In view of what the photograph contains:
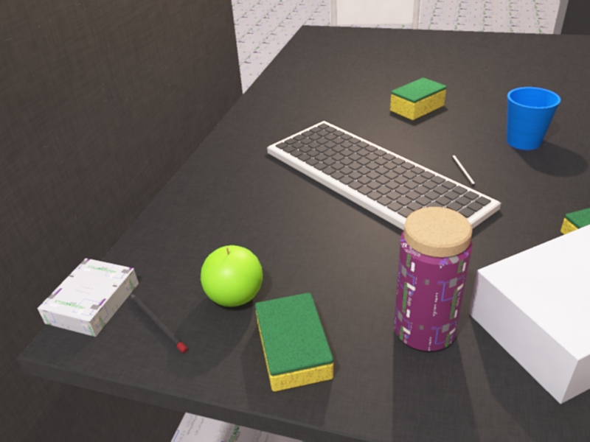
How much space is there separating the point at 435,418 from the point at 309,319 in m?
0.156

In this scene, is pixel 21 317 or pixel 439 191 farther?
pixel 21 317

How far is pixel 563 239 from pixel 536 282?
8.3cm

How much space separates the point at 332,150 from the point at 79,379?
504 millimetres

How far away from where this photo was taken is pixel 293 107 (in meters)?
1.052

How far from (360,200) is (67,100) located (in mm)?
523

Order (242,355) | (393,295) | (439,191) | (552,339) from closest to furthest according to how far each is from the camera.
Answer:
(552,339), (242,355), (393,295), (439,191)

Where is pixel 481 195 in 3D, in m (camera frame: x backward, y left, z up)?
(-0.762, -0.263, 0.036)

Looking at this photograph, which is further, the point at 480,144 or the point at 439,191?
the point at 480,144

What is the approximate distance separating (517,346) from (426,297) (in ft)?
0.373

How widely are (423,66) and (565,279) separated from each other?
74.5 centimetres

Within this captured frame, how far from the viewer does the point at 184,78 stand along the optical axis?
4.223 ft

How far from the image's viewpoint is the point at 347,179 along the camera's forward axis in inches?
31.84

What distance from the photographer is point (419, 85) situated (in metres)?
1.009

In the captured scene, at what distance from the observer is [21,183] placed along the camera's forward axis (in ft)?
2.737

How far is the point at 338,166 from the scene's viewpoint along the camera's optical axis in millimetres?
840

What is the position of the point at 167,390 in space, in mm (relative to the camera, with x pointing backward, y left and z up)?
(-548, 129, -172)

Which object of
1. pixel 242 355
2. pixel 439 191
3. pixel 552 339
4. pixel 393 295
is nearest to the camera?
pixel 552 339

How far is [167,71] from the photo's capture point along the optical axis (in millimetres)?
1206

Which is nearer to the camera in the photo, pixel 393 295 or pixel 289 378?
pixel 289 378

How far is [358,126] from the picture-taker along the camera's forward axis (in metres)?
0.977

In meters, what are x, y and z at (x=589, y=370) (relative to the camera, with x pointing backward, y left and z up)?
(-0.496, -0.269, -0.137)

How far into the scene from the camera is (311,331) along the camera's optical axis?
558 mm
